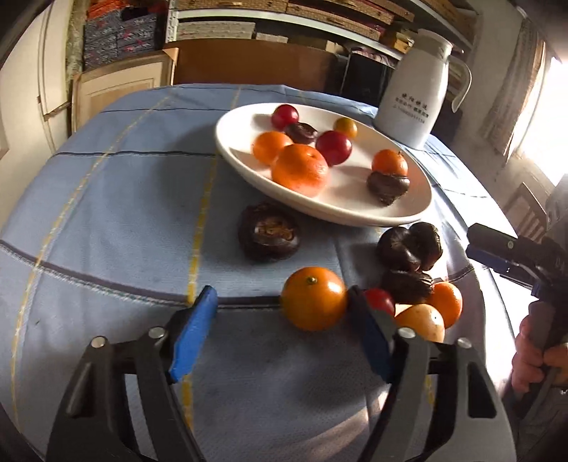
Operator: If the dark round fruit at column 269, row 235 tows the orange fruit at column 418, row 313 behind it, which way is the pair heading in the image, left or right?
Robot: left
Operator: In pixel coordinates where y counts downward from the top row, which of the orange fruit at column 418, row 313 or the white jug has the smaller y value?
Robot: the white jug
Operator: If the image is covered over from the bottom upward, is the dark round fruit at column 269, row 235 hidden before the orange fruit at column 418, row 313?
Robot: no
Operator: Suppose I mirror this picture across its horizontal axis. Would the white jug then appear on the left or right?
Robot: right
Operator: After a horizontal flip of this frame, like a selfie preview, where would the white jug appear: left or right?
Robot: left
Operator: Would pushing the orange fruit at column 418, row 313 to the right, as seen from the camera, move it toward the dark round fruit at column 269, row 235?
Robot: no
